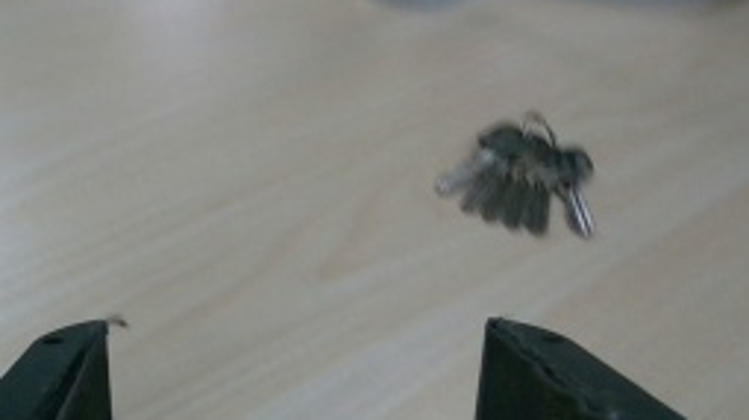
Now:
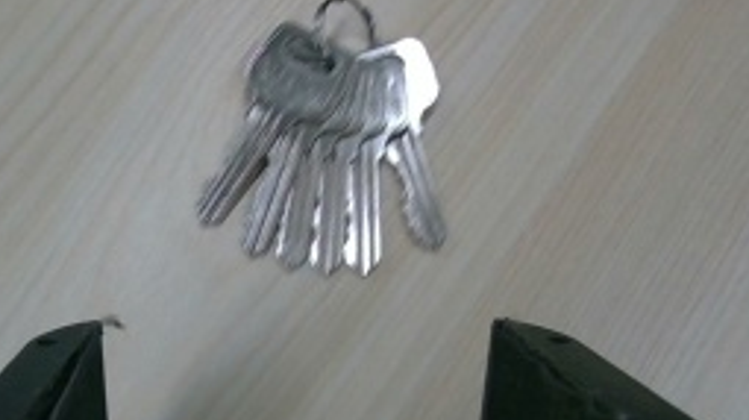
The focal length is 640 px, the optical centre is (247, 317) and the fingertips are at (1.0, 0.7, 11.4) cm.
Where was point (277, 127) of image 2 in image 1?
[497, 158]
